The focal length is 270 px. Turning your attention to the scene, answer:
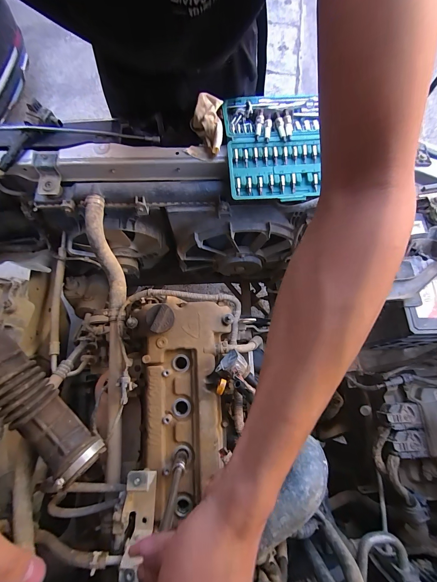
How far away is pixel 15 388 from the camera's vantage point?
1.373 feet

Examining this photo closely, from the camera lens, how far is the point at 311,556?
0.466 m

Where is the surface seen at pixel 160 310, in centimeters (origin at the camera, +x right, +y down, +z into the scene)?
(-10.8, 3.6, 50.5)

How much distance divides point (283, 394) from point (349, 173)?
0.569 feet

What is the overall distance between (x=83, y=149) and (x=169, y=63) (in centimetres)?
28.0

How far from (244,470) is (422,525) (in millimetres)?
538

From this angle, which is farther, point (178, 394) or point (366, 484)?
point (366, 484)

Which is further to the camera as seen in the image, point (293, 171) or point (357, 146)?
point (293, 171)

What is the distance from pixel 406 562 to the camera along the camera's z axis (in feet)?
1.443

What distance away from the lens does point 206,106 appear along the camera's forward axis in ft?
1.801

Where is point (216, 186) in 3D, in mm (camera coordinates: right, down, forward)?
(-5, -224, 577)

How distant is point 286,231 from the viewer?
649 mm

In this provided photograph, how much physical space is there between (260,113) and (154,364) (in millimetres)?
545

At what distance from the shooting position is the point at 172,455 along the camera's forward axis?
50.0cm

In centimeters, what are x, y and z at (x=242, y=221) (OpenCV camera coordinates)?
(5.5, -15.7, 60.7)

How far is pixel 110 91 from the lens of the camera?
636 millimetres

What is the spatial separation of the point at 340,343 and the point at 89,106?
267.2 cm

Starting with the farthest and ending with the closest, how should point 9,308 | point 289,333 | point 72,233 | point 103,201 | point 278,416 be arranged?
point 72,233, point 103,201, point 9,308, point 289,333, point 278,416

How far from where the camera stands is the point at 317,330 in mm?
197

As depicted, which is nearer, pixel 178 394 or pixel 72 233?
pixel 178 394

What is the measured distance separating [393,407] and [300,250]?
47.3 cm

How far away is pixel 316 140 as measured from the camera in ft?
1.835

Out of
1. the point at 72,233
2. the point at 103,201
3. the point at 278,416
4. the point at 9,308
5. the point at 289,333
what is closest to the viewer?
the point at 278,416
